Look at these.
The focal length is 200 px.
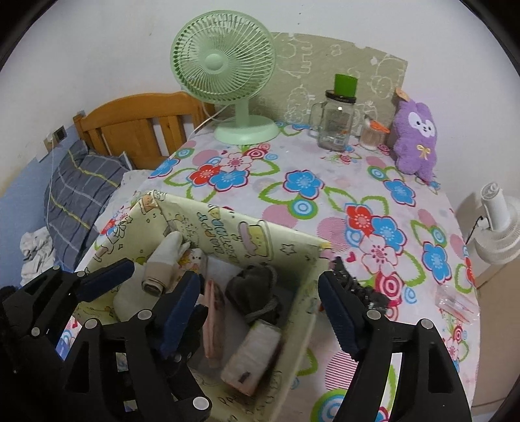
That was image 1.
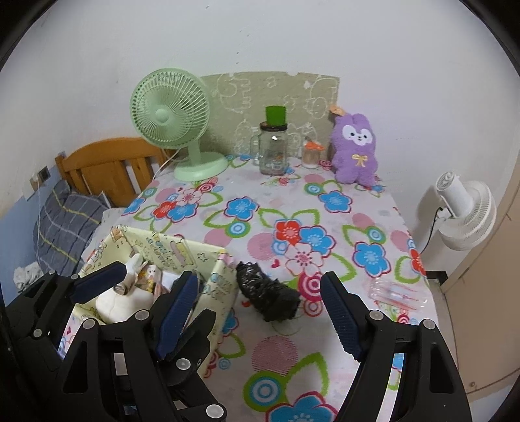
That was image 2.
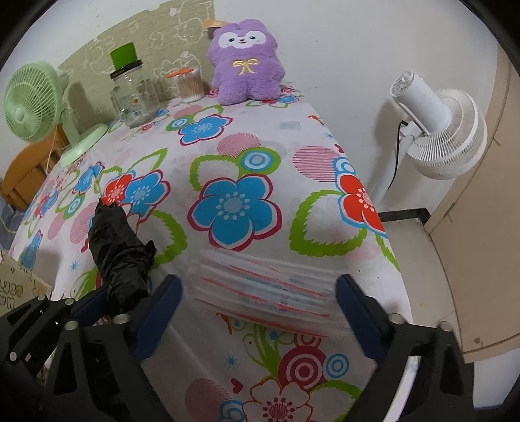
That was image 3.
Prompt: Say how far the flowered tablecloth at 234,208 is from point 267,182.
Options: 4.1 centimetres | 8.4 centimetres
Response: 4.1 centimetres

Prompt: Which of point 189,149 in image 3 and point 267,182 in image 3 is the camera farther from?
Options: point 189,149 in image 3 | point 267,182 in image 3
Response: point 189,149 in image 3

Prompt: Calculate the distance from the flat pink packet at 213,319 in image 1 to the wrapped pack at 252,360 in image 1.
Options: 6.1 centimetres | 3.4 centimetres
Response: 6.1 centimetres

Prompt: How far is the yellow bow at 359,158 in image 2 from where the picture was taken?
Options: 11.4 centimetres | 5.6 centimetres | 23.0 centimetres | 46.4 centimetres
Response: 46.4 centimetres

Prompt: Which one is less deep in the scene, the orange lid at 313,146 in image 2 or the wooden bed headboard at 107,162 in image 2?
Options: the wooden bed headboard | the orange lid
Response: the orange lid

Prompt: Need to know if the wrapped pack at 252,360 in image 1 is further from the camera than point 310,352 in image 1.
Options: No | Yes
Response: No

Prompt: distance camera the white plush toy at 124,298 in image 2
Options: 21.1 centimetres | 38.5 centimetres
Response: 21.1 centimetres

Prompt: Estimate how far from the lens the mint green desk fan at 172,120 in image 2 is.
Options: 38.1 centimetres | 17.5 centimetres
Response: 38.1 centimetres

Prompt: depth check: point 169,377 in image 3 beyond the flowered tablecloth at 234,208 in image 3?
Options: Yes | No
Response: No

